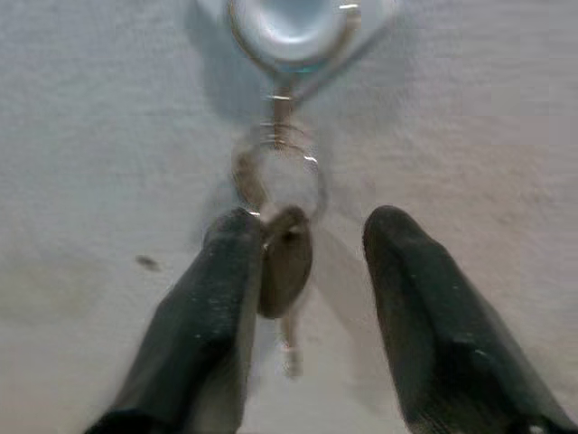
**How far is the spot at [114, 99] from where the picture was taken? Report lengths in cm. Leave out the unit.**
11.9

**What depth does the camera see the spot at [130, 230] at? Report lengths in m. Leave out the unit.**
0.143

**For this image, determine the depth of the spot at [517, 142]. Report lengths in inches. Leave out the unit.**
4.2

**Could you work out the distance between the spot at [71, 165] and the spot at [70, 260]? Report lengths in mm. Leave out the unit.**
46

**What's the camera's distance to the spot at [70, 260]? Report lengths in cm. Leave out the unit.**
15.5

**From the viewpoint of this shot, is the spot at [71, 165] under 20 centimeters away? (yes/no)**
Yes.

